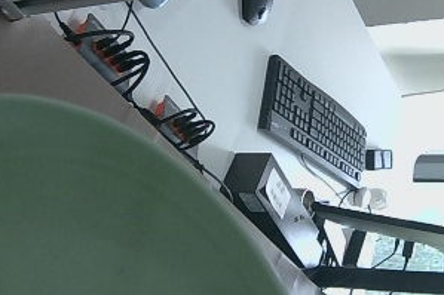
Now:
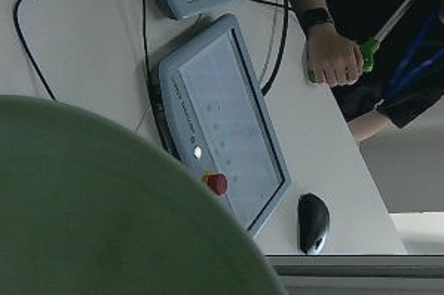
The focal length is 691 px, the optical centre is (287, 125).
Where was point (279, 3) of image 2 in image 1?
out of view
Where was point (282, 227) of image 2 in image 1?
out of view
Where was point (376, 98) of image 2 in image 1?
out of view
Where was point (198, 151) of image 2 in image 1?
out of view
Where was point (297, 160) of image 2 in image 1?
out of view
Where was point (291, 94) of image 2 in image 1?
out of view
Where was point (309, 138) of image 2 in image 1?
out of view
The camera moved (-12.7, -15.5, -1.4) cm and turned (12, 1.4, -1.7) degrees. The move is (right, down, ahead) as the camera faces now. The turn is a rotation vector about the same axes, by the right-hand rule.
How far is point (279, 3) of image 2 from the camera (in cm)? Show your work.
Match in image 1: out of view, so can't triangulate
Depth: about 123.0 cm
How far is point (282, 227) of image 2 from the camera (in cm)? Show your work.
Match in image 1: out of view, so can't triangulate
Depth: about 116.4 cm
